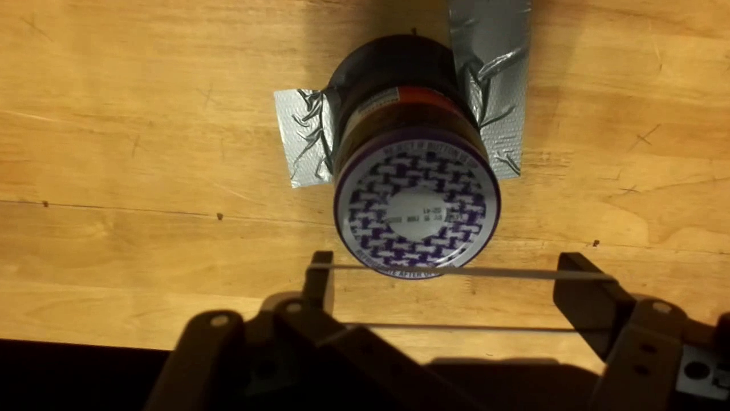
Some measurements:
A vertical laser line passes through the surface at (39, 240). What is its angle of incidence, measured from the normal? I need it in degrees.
0

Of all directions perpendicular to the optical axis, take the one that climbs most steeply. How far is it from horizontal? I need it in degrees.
27

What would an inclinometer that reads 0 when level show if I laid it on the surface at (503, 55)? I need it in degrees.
1

